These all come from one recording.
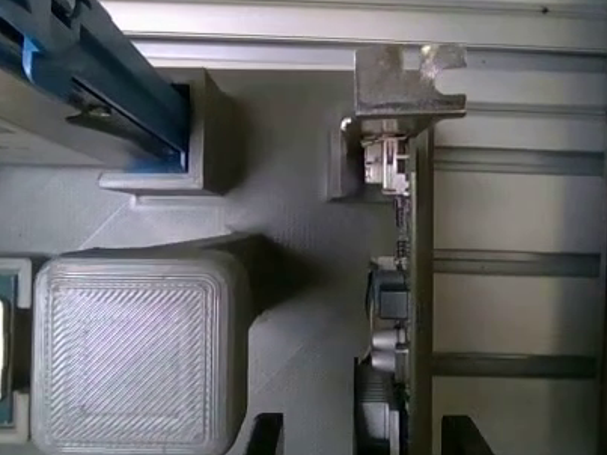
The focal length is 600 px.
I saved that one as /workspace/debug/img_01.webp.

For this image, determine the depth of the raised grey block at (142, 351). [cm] 8.0
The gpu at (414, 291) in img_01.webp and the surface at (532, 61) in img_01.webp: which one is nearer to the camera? gpu at (414, 291) in img_01.webp
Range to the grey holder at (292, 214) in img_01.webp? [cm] 21.9
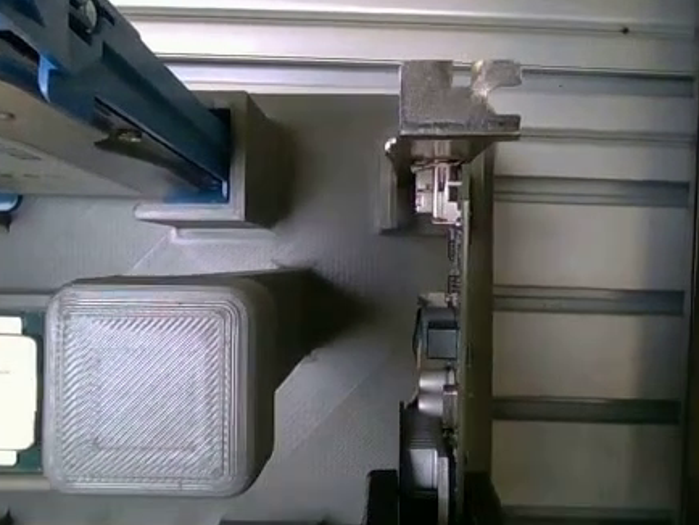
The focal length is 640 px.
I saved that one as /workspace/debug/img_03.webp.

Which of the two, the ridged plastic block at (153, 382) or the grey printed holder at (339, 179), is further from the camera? grey printed holder
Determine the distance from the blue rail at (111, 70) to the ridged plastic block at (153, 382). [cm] 5.5
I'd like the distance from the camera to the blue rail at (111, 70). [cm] 10.5
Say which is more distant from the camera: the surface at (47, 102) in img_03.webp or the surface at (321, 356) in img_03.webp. surface at (321, 356) in img_03.webp
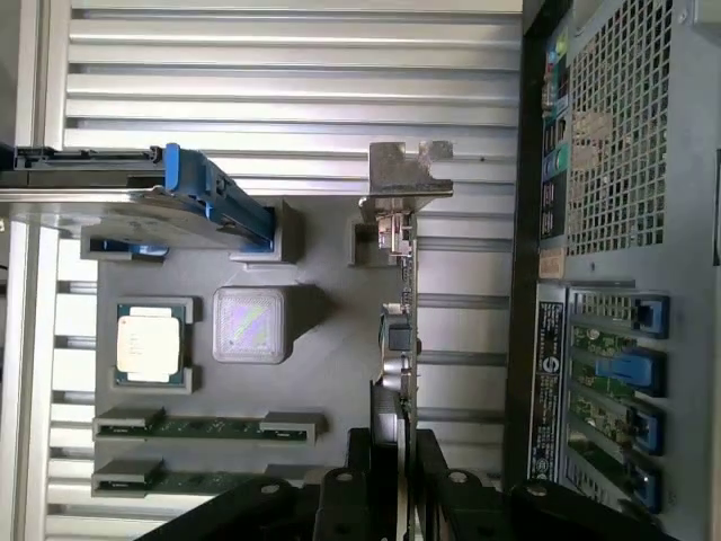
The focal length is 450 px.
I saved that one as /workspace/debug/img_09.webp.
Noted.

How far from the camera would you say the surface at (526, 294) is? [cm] 28.0
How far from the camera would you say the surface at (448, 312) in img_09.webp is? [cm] 29.7
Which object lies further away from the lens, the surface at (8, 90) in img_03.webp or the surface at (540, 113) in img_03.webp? surface at (540, 113) in img_03.webp
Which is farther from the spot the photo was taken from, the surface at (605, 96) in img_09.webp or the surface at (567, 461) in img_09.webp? surface at (567, 461) in img_09.webp
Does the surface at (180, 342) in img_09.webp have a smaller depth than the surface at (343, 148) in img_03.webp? no
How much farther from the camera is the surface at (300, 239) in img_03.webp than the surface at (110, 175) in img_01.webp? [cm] 3.4
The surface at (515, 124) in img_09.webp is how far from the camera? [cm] 29.5
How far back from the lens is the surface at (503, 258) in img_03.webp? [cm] 21.9
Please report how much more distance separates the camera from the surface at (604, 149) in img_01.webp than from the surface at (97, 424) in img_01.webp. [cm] 13.9
